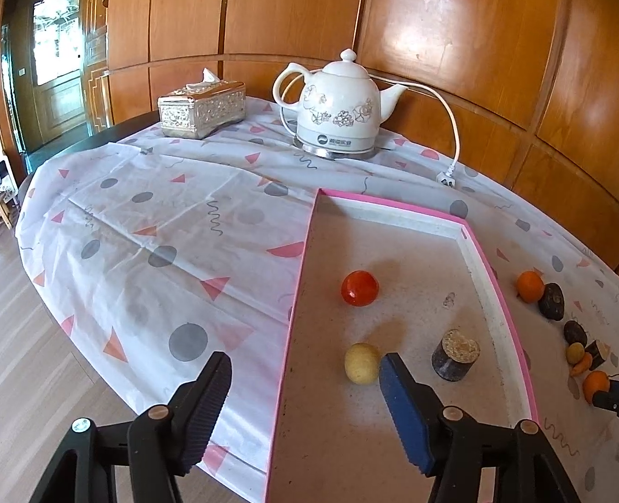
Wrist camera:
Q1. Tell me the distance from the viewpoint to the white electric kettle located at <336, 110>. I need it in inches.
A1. ~16.3 in.

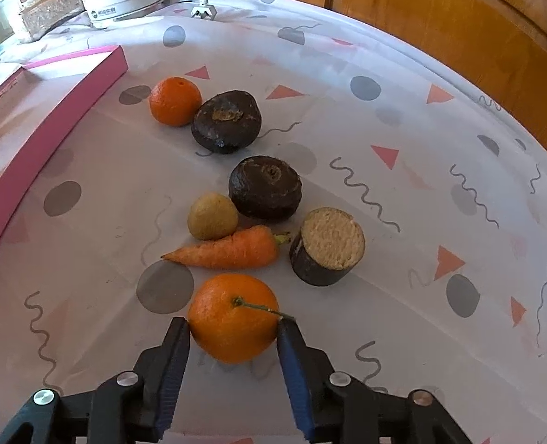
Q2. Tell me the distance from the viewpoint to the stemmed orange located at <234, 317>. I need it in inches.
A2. ~4.2 in.

